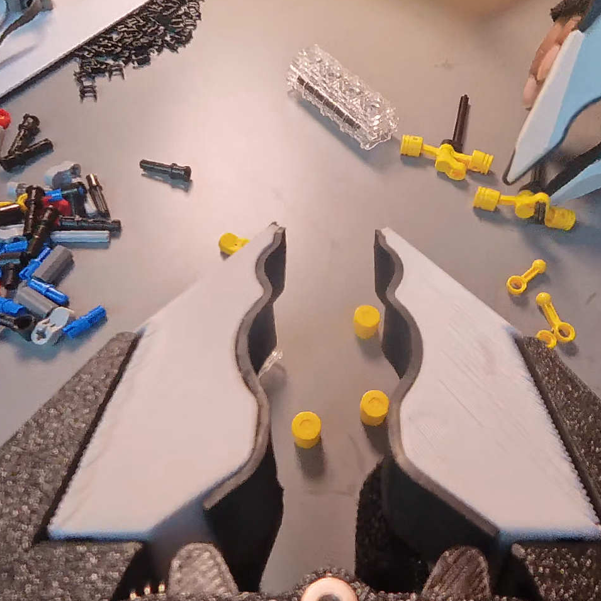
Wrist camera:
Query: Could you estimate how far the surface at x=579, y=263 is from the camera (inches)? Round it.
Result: around 8 in
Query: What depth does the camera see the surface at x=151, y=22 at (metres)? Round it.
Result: around 0.31 m
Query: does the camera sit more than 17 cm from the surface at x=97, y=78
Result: yes
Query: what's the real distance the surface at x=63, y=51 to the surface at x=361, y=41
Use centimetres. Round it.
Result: around 17 cm
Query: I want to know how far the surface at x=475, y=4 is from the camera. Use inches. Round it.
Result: around 13 in
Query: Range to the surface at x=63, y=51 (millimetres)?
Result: around 289 mm
